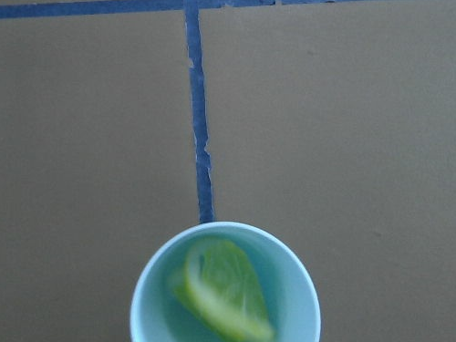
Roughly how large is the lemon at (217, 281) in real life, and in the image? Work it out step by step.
Real size: about 5.7 cm
Endpoints: (187, 255), (274, 330)
Apparent size = sqrt((274 - 187)^2 + (330 - 255)^2) = 115 px
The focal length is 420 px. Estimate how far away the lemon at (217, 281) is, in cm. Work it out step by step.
Depth = focal length * real size / apparent size = 420 * 5.7 / 115 = 20.8 cm
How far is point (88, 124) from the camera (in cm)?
27.1
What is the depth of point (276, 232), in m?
0.263
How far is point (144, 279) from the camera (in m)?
0.190
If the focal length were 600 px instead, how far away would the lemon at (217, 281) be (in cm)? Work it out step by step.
Depth = focal length * real size / apparent size = 600 * 5.7 / 115 = 29.7 cm
